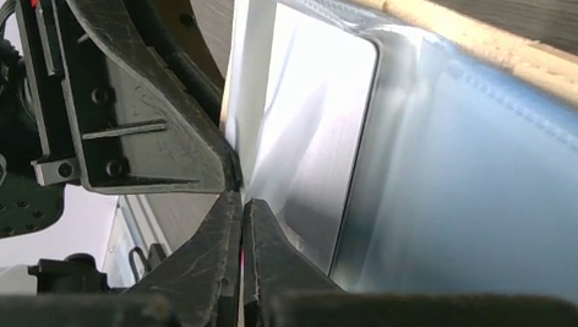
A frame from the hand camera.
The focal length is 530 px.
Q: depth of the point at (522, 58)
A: 9 cm
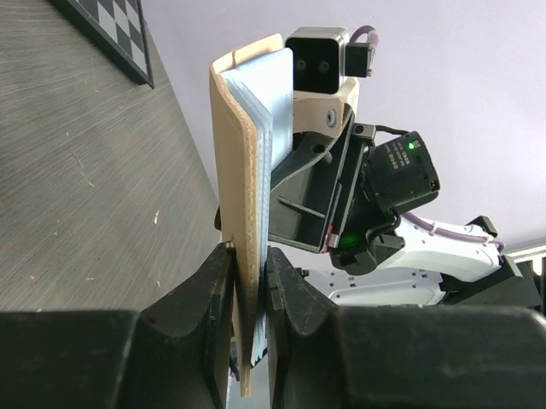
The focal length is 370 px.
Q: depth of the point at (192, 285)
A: 10 cm
